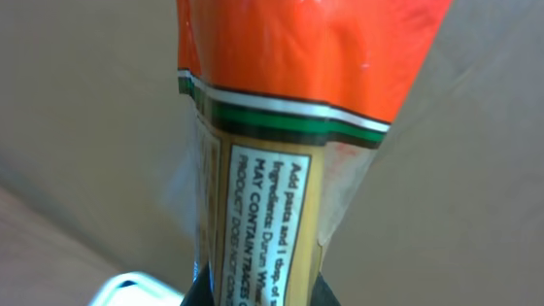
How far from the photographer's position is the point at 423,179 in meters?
0.282

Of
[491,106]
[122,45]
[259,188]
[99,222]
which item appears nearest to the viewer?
[259,188]

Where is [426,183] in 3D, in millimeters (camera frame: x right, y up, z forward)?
(136, -27, 282)

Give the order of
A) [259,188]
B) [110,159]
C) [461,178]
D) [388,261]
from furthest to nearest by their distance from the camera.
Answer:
[110,159], [388,261], [461,178], [259,188]

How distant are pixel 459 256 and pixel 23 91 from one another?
0.509 metres

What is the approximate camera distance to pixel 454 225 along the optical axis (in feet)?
0.960

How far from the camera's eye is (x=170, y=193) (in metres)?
0.364

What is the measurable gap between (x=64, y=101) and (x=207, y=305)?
1.242 feet

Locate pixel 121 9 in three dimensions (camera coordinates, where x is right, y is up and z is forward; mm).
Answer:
(-142, 136, 291)

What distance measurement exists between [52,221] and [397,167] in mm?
430

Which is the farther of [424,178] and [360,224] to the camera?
[360,224]

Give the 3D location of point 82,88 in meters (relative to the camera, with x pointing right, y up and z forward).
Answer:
(-0.210, 0.071, 0.338)

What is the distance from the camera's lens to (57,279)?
14.08 inches

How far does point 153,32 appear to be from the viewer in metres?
0.292

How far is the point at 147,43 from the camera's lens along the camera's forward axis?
0.977ft

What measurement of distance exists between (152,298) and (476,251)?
318mm

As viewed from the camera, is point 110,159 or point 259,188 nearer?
point 259,188

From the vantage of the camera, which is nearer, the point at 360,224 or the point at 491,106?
the point at 491,106

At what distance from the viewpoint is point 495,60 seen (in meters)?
0.235

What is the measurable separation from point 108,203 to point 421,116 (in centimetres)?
37.1

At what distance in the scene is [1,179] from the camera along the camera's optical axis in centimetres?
41.2

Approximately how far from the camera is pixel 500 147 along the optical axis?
256 mm

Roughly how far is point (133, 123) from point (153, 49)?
0.087 meters
